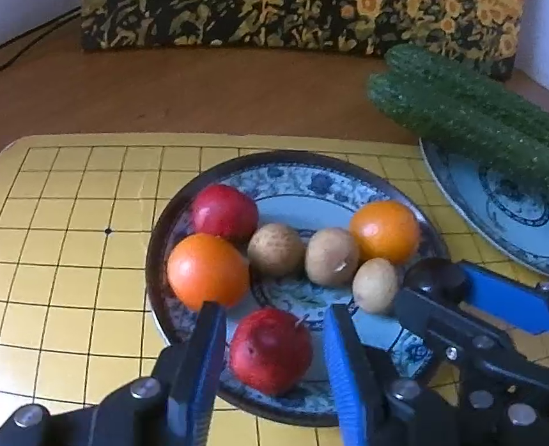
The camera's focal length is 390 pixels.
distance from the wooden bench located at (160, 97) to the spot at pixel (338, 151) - 13.9 cm
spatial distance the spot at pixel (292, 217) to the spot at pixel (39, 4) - 36.3 cm
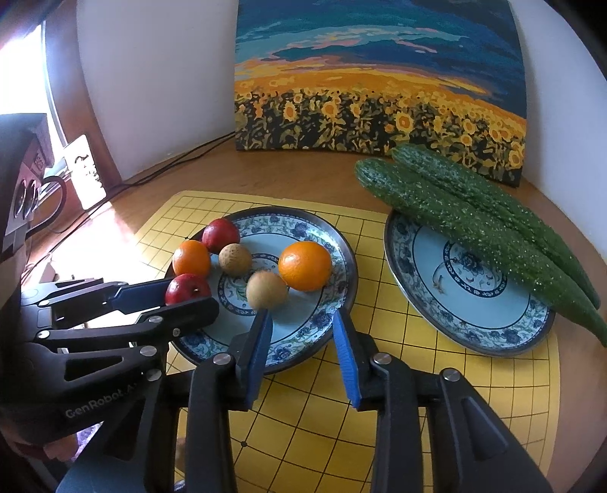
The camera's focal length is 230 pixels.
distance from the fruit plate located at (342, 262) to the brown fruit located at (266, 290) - 5.9 cm
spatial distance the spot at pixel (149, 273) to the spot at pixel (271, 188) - 17.1 cm
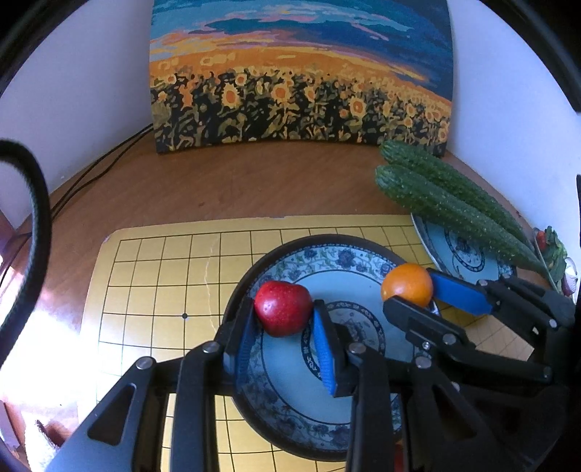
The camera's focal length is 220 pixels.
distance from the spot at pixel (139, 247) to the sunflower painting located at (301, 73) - 27.1 cm
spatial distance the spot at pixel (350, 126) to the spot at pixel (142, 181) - 28.3 cm
